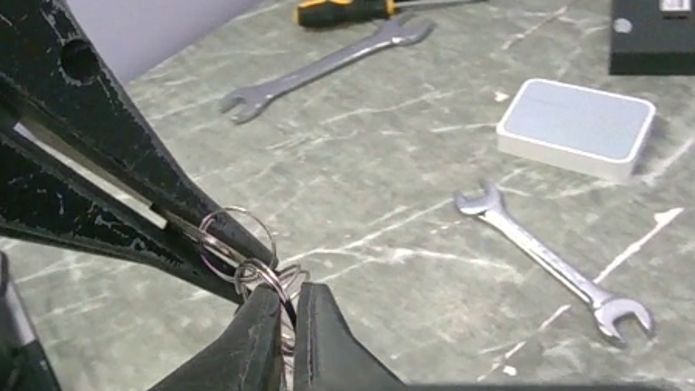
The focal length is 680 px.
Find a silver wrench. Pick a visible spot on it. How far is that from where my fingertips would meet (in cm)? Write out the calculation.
Where the fingertips would meet: at (296, 297), depth ~ 14.9 cm
Silver wrench: at (394, 33), depth ~ 67.6 cm
Forward = object depth - fingertip depth = 67.6 - 14.9 = 52.7 cm
Right of the fingertips ~ 7.8 cm
Down from the fingertips ~ -19.9 cm
Straight-line distance = sqrt(forward**2 + right**2 + down**2) = sqrt(52.7**2 + 7.8**2 + (-19.9)**2) = 56.9 cm
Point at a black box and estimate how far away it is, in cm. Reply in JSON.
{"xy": [678, 25], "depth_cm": 55.9}
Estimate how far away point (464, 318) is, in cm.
46.5
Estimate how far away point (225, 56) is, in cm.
72.8
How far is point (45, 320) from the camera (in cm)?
55.5
